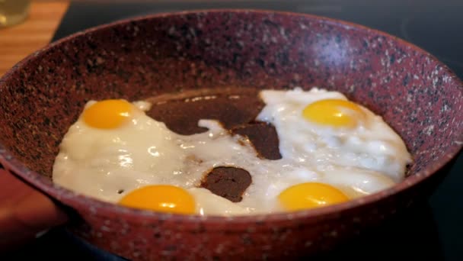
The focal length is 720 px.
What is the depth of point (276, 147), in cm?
45.1
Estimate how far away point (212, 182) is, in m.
0.42
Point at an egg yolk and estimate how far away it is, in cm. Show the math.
Position in the image: (161, 199)
Edge pixels: (123, 197), (194, 201)
Apparent size = sqrt((194 - 123)^2 + (201 - 197)^2) = 71 px
Actual size ≈ 3.7 cm
Depth = focal length * actual size / apparent size = 720 * 3.7 / 71 = 37.5 cm
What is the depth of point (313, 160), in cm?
42.9
